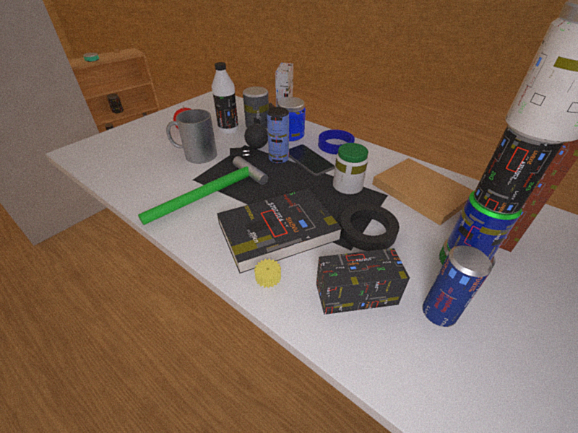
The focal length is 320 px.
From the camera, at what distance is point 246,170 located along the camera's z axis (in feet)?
2.511

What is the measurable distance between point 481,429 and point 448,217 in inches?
15.39

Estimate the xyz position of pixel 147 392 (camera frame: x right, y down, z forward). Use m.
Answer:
(-0.567, 0.706, 1.269)

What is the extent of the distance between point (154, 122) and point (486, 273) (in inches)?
38.63

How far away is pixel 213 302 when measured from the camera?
1579 mm

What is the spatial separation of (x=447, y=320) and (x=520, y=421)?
13.7 cm

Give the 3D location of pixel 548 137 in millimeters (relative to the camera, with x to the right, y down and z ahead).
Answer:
(303, -92, 370)

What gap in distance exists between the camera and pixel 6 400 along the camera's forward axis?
1.247m

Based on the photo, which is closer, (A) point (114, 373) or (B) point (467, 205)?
(B) point (467, 205)

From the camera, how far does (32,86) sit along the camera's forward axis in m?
1.538

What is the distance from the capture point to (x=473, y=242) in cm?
51.0

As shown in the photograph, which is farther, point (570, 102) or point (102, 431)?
point (102, 431)

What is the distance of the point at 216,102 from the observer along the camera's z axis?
89.7 cm

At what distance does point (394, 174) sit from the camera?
0.756 metres

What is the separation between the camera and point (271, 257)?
0.574 meters

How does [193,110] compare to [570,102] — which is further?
[193,110]

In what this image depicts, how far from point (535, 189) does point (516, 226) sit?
0.082 metres
